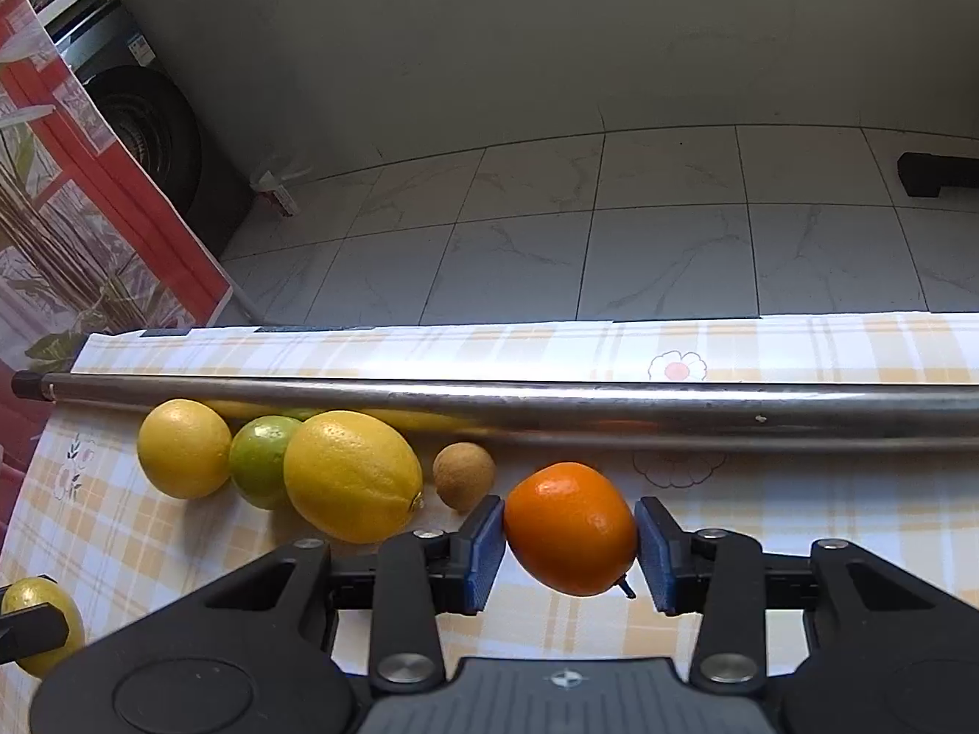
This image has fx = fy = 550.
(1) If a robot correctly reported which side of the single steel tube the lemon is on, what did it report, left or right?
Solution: left
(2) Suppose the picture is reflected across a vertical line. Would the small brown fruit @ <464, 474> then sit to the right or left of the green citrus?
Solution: left
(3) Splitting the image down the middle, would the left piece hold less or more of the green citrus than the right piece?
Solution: more
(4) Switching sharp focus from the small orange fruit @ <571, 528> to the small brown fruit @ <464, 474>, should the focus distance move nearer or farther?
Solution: farther
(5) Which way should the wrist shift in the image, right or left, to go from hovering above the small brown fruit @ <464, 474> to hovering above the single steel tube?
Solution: right
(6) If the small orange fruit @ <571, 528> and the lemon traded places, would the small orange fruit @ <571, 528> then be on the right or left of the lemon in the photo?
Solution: left
